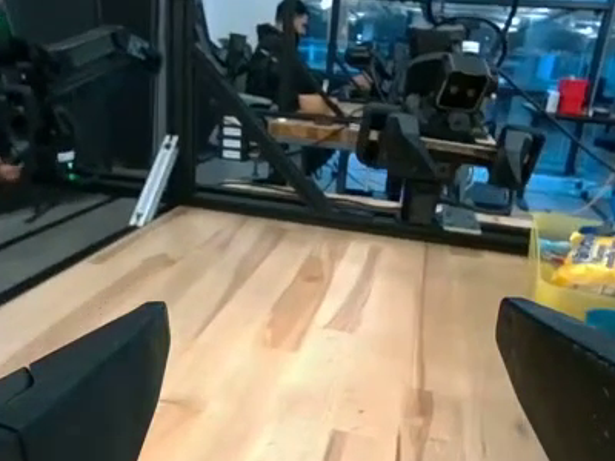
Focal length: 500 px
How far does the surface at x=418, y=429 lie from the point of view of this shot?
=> 33.9 cm
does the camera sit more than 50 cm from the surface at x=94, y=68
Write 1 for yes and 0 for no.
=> 1
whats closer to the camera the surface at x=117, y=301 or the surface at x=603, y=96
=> the surface at x=117, y=301
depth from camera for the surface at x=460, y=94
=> 51.4 cm
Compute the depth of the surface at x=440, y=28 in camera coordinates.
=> 54.3 cm
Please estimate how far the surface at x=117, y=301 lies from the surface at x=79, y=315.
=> 3.9 cm
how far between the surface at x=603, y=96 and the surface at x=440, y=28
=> 410.1 cm
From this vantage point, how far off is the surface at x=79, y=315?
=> 44.2 cm
